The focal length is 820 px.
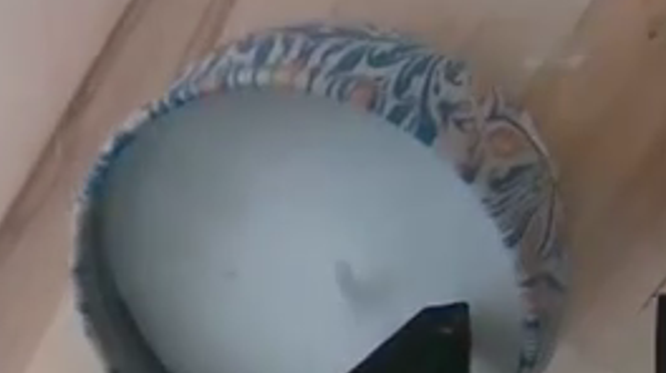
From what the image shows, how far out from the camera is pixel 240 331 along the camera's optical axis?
133 mm

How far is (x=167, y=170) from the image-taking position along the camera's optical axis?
12.4 centimetres

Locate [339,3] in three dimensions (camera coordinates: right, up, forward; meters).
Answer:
(0.001, 0.027, 0.121)

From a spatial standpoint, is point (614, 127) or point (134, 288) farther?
point (134, 288)

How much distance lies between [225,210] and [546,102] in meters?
0.050

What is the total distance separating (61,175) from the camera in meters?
0.152

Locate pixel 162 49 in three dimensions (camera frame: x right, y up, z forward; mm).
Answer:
(-26, 21, 135)

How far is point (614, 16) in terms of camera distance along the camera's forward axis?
108 mm

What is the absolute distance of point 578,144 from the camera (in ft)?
0.380

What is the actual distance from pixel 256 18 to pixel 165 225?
0.034 meters

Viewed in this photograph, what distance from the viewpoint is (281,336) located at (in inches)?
5.19

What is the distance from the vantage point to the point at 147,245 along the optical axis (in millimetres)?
131

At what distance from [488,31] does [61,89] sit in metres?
0.072

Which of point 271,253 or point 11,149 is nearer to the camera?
point 271,253

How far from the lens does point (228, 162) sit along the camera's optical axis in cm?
12.2

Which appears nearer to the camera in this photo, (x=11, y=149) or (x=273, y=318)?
(x=273, y=318)

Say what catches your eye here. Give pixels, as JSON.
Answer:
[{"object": "white tealight", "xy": [314, 273]}]
